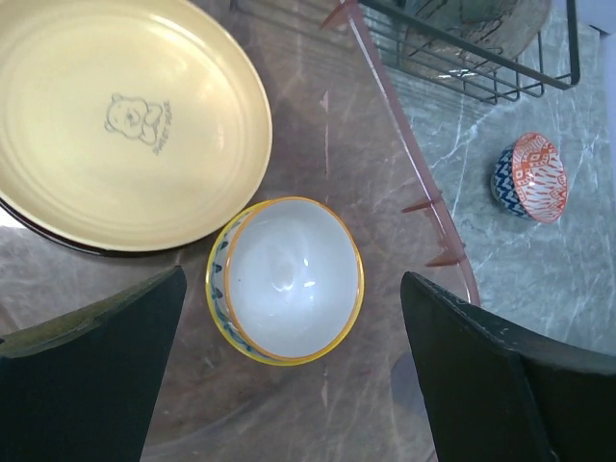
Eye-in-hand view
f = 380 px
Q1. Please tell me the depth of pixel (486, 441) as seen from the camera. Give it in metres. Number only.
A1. 0.08

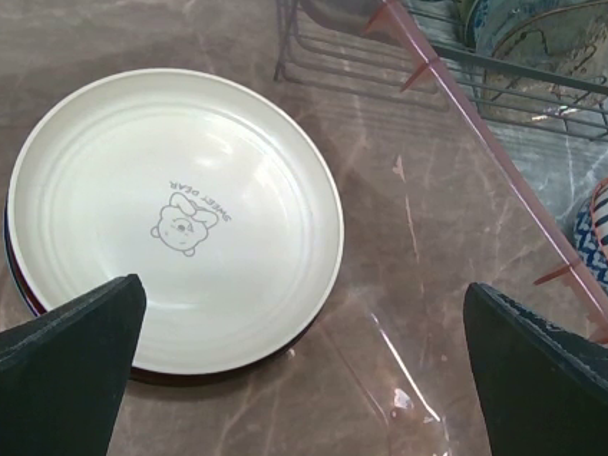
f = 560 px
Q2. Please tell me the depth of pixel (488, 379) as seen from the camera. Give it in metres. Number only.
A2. 0.13

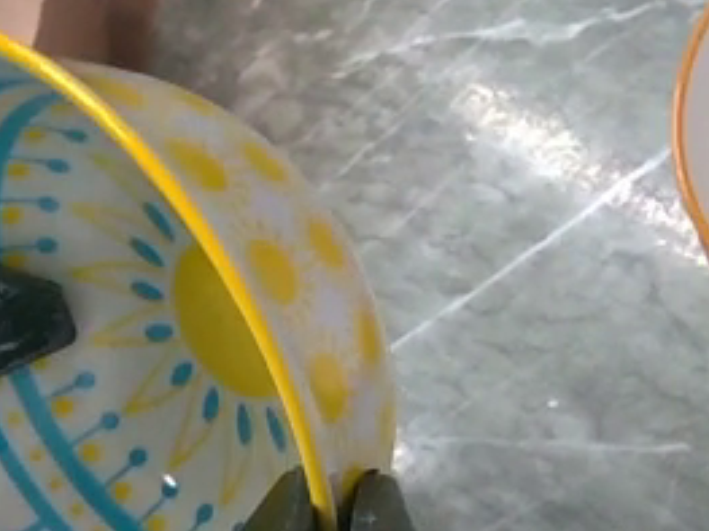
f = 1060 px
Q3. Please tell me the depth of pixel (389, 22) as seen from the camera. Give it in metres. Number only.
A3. 0.42

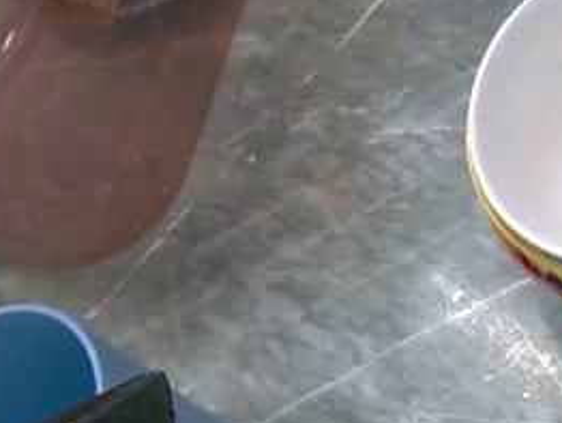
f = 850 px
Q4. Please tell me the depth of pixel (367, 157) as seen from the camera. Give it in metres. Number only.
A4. 0.45

